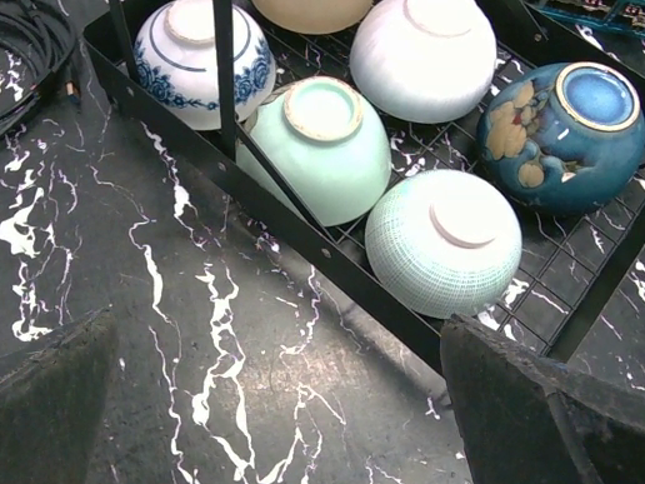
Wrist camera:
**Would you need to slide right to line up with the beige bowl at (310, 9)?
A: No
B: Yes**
B

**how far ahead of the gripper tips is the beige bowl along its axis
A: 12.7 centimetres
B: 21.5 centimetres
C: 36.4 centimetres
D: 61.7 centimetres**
C

